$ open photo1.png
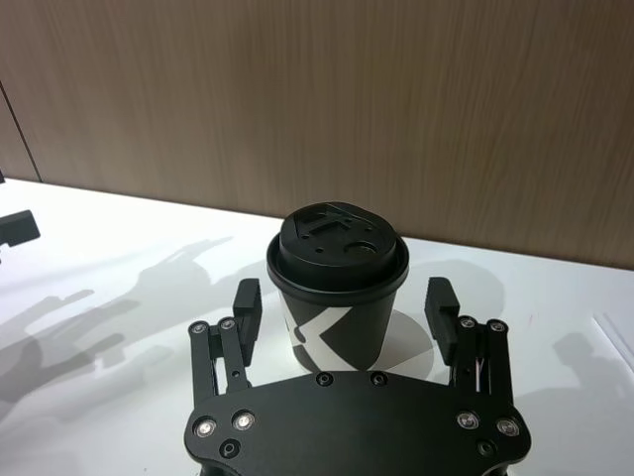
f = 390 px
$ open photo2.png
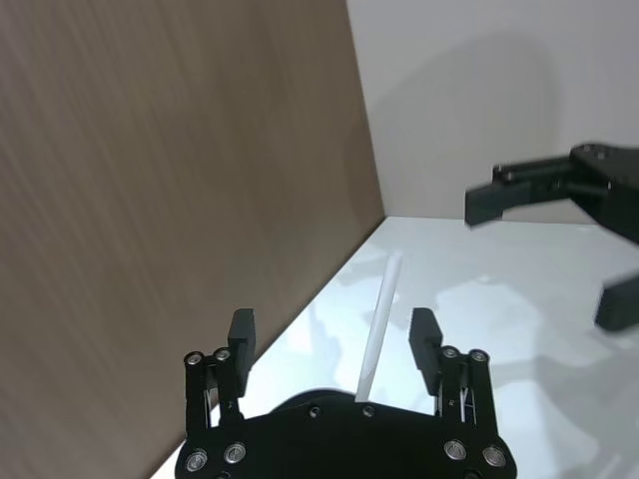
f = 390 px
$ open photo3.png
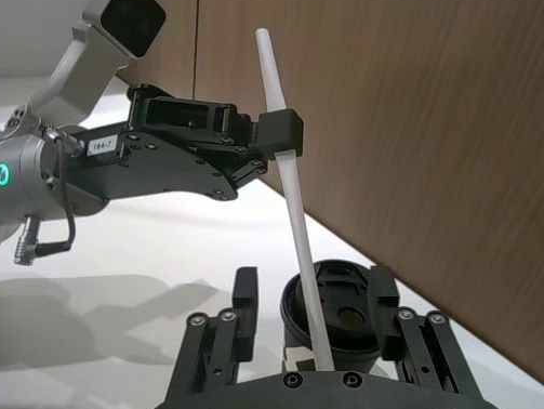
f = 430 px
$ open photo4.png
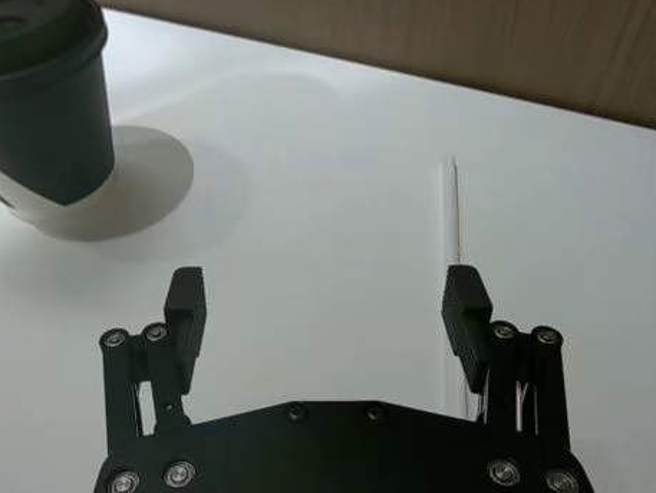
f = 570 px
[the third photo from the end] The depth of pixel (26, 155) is 0.257 meters.
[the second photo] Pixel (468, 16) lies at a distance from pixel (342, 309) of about 0.389 meters.
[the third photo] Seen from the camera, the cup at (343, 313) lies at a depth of 0.294 meters.
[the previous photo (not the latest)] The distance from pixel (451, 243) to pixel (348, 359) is 0.215 meters.
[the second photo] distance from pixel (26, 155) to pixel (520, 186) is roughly 0.301 meters
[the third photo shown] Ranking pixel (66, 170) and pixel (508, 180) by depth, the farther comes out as pixel (508, 180).
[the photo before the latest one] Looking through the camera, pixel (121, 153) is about 0.243 meters away.
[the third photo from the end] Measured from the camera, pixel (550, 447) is 0.291 meters away.
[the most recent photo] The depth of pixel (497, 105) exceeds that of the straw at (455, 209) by 0.059 meters.
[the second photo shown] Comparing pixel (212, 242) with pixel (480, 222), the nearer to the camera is pixel (480, 222).
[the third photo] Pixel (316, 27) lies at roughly 0.514 meters from the camera.
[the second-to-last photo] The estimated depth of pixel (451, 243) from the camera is 0.434 meters.
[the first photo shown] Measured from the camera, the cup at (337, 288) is 0.217 meters away.
